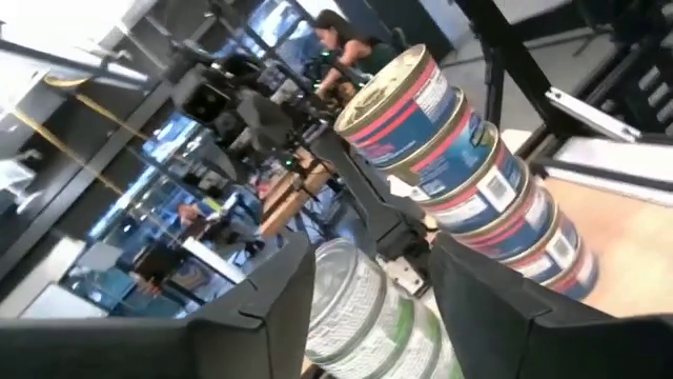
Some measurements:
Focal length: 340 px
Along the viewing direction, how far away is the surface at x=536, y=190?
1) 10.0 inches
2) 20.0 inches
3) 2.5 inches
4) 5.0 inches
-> 1)
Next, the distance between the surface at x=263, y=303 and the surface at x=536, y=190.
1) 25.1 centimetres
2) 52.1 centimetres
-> 1)
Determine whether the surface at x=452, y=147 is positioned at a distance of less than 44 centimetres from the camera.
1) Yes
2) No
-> 1)
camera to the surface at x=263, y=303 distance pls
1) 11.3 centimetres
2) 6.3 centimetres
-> 2)
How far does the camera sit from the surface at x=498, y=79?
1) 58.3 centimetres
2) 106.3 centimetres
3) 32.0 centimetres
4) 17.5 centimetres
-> 1)
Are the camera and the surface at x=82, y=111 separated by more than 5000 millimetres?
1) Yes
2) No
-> 2)
